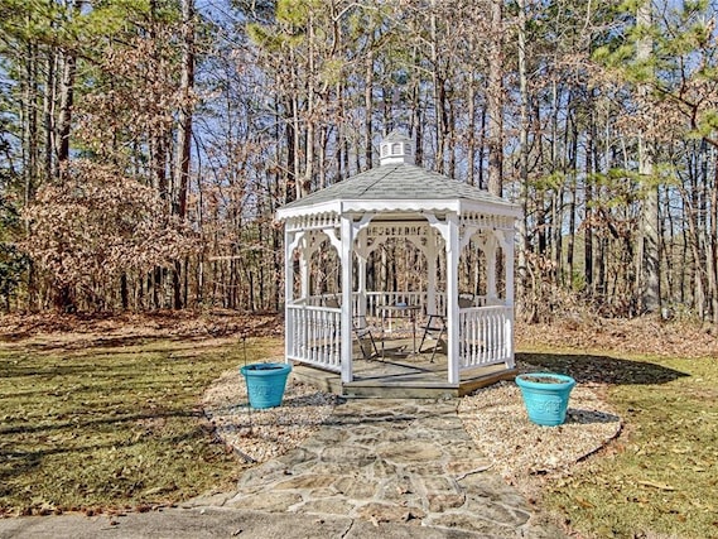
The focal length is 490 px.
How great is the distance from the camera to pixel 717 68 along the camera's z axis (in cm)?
907

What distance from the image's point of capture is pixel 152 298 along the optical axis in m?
17.3

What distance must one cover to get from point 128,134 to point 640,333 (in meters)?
14.9

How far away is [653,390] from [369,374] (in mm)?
4063

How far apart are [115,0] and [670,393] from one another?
1449 cm

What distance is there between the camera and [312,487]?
3.91 meters

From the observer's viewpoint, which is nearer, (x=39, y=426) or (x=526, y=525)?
(x=526, y=525)

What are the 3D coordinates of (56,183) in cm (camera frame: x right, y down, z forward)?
(-758, -215, 1243)

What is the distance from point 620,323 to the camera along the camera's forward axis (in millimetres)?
11700

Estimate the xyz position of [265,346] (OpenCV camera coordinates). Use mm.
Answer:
(-2027, 1679, 10659)

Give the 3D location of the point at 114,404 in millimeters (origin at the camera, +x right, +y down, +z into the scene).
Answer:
(-3099, 1713, 6267)

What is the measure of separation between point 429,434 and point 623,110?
40.5 feet

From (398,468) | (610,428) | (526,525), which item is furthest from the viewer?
(610,428)

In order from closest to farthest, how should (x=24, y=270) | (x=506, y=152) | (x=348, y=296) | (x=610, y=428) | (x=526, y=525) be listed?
1. (x=526, y=525)
2. (x=610, y=428)
3. (x=348, y=296)
4. (x=24, y=270)
5. (x=506, y=152)

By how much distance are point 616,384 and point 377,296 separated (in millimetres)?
4952

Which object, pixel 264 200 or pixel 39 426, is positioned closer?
pixel 39 426

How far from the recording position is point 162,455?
461 cm

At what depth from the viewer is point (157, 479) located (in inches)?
162

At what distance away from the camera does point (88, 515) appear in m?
3.52

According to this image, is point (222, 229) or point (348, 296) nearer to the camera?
point (348, 296)

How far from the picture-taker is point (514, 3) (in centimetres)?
1484

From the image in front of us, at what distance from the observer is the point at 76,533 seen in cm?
328

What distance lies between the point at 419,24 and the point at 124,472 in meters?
14.0
